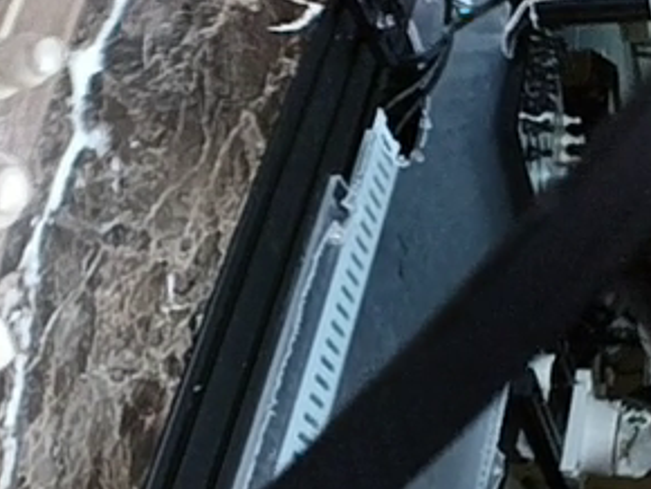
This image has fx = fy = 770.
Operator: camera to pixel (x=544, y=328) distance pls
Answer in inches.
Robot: Pixel (x=544, y=328) sits about 2.6 in away.
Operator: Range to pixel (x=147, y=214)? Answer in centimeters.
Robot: Pixel (x=147, y=214) sits about 28.9 cm away.
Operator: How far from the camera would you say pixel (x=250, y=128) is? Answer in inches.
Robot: 13.9 in, roughly.
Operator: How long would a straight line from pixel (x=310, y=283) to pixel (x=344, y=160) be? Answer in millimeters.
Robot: approx 80 mm
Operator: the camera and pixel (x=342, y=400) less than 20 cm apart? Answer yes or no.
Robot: no
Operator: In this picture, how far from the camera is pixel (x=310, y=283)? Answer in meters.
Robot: Depth: 0.398 m.
